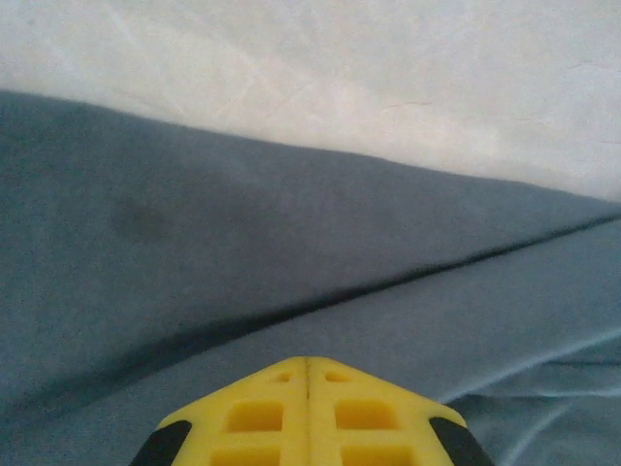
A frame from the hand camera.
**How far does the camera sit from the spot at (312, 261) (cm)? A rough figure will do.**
Approximately 12 cm.

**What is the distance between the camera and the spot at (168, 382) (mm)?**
Approximately 105 mm.

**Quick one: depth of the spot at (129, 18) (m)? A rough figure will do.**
Approximately 0.11 m.

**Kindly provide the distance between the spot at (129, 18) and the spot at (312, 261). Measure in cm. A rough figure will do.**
Approximately 9 cm.

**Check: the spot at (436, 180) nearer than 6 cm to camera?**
Nope.

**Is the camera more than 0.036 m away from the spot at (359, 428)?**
Yep.

